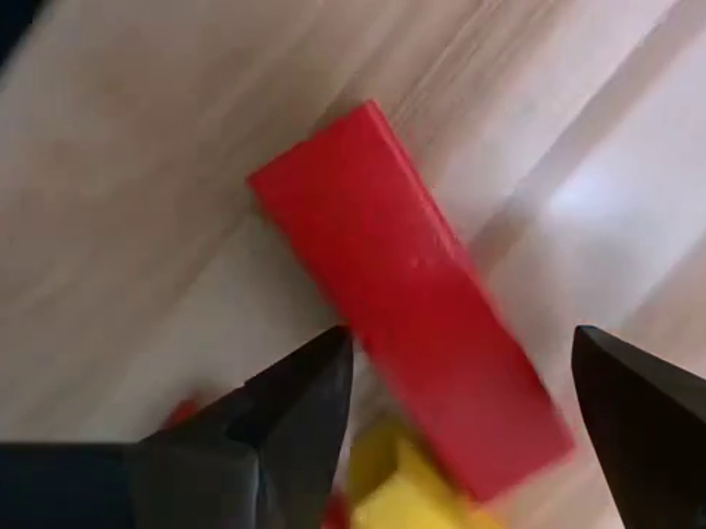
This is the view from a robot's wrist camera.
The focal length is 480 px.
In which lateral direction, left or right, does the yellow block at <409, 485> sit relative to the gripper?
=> Left
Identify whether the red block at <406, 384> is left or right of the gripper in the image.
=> Left
